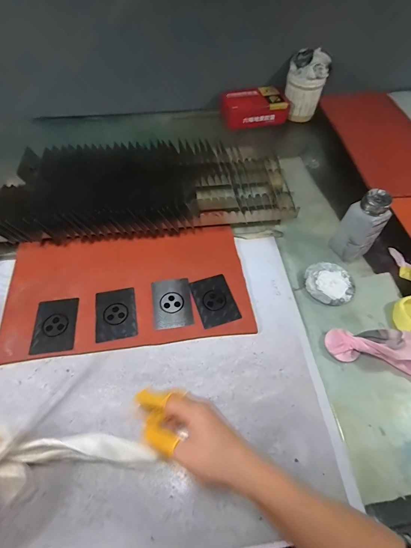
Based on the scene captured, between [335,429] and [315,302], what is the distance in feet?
0.623

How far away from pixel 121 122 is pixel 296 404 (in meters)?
0.836

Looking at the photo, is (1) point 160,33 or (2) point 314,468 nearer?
(2) point 314,468

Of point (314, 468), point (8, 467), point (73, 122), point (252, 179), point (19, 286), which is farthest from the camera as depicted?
point (73, 122)

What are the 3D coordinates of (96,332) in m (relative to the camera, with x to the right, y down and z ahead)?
(-0.163, 0.088, 0.446)

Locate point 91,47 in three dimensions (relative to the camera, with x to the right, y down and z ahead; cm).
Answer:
(-33.9, -67.0, 88.0)

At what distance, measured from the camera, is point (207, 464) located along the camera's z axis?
10.74 inches

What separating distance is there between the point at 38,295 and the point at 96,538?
0.337 m

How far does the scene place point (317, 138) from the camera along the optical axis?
33.72 inches

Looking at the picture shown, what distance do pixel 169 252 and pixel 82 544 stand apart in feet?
1.313

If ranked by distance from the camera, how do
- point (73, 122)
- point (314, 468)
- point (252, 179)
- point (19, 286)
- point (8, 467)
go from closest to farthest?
point (8, 467) < point (314, 468) < point (19, 286) < point (252, 179) < point (73, 122)

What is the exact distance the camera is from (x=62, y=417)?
0.391m

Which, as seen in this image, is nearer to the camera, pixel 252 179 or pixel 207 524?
pixel 207 524

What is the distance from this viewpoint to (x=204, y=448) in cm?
27.7

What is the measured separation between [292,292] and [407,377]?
0.201 meters

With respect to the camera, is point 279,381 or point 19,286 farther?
point 19,286

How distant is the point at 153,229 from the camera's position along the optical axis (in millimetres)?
539

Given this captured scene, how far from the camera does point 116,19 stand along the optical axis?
87.0 centimetres

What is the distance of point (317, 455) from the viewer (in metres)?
0.369

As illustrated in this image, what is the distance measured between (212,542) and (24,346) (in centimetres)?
34.8

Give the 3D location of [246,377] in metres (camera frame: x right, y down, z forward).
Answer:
(0.058, 0.146, 0.421)

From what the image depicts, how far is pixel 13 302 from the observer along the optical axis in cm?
48.3

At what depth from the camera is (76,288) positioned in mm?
494
